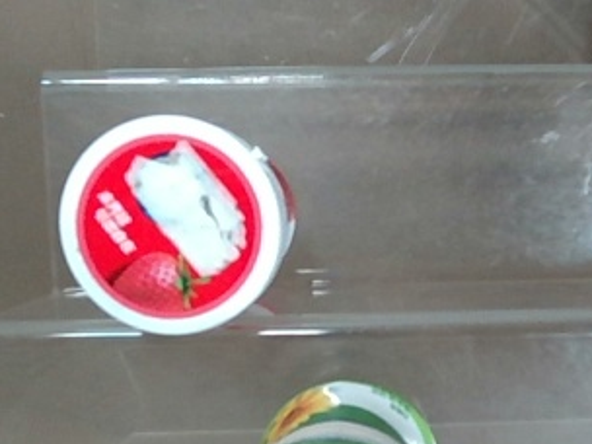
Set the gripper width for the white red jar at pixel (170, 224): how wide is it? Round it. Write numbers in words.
Six centimetres.

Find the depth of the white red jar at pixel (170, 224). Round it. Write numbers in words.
Eighteen centimetres.

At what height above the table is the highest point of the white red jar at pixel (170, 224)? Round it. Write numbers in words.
Seventeen centimetres.

